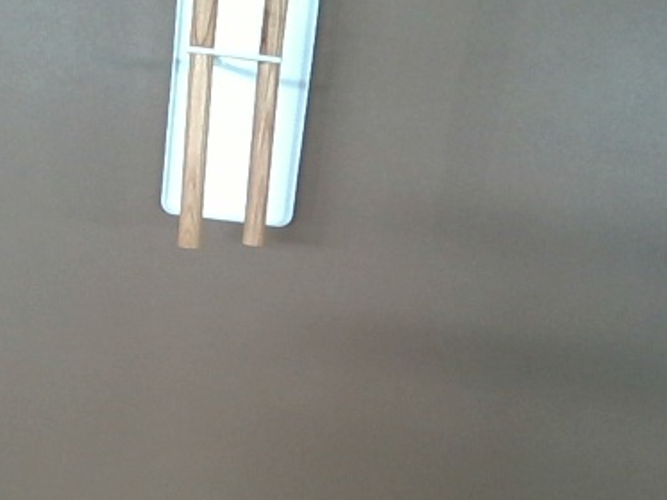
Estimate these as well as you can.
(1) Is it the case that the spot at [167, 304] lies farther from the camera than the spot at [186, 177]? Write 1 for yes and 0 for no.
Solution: 1
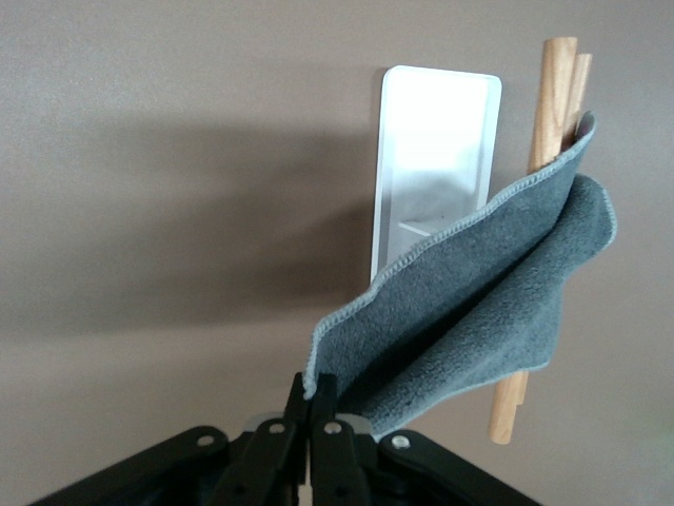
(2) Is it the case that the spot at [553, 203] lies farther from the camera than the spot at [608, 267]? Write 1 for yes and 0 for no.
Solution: 0
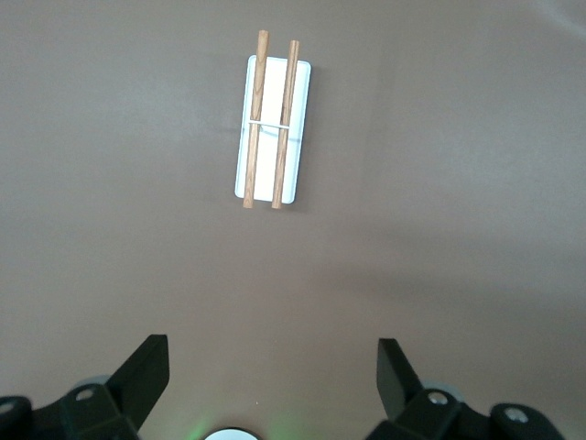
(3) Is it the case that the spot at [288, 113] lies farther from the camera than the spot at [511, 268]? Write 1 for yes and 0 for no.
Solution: 0
